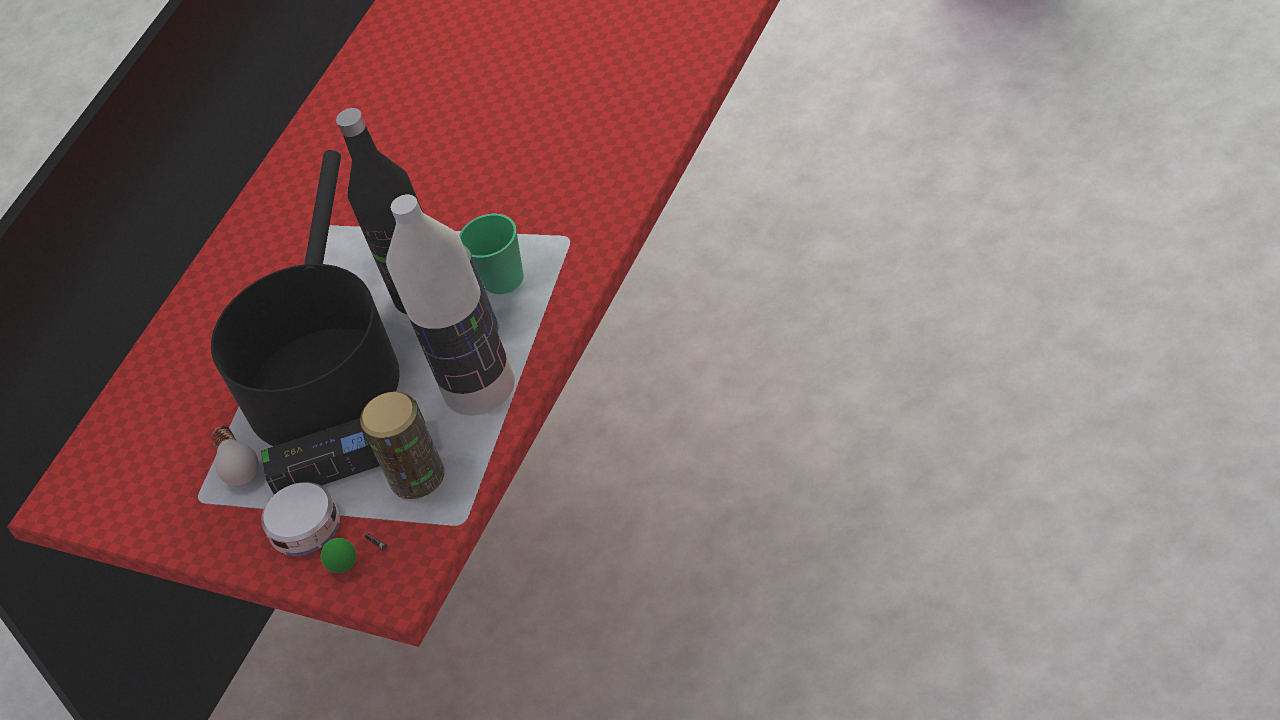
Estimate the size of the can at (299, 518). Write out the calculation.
True size ≈ 8.2 cm
Opposite edges: (268, 536), (332, 501)
Size in the image = √((332 − 268)² + (536 − 501)²) = 73 px
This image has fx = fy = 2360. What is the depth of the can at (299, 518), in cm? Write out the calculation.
Depth = focal length × true size / size in the image = 2360 × 8.2 / 73 = 265.1 cm
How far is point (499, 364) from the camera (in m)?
2.739
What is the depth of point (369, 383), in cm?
275.9
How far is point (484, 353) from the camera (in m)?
2.707
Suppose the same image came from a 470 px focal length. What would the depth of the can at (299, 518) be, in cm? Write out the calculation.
Depth = focal length × true size / size in the image = 470 × 8.2 / 73 = 52.8 cm
